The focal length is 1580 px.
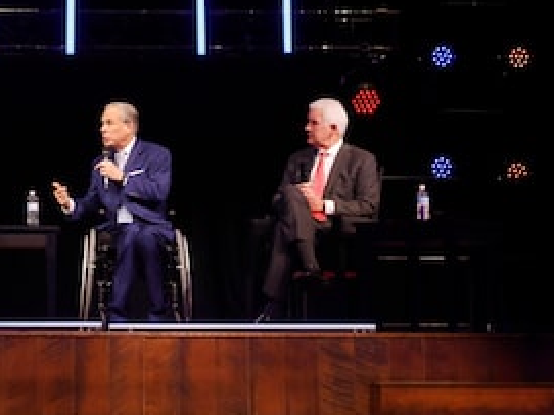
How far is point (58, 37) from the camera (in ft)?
25.0

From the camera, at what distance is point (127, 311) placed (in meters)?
7.38

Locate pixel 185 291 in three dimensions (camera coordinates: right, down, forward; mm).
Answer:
(-433, 393, 7456)

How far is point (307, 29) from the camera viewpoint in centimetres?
788

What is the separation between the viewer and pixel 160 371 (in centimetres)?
548

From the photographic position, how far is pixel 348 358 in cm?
558

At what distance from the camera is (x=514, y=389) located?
533cm

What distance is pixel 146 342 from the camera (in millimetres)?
5479

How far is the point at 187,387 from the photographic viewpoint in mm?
5490

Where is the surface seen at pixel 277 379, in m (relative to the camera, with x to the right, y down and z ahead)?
(0.00, 0.59, 5.53)

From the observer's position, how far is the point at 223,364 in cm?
550

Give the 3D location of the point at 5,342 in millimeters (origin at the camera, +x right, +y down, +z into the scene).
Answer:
(-935, 465, 5426)

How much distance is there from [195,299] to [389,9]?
177 cm

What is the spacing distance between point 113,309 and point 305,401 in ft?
5.74
